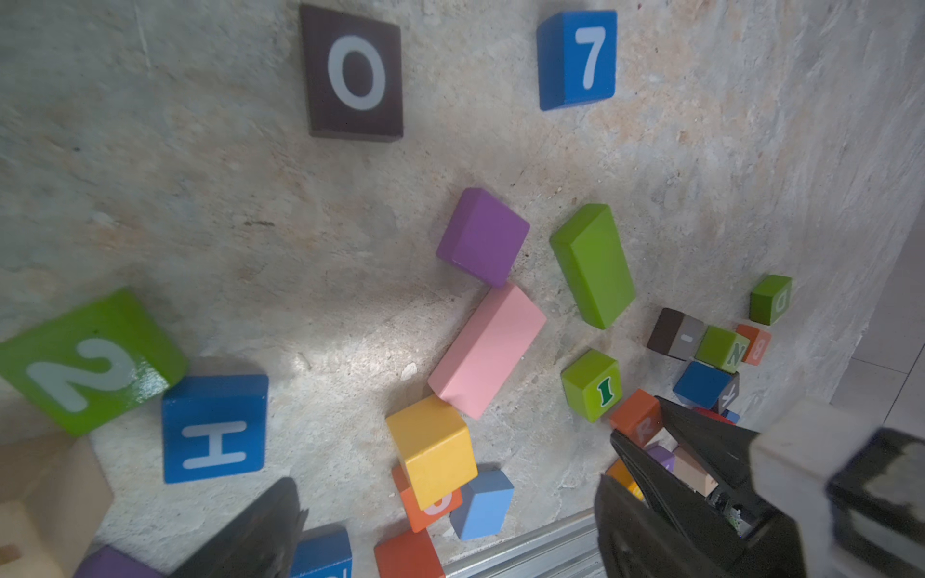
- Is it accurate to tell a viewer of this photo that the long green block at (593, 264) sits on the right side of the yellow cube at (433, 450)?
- yes
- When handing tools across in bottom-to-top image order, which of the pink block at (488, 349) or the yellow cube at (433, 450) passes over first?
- the yellow cube
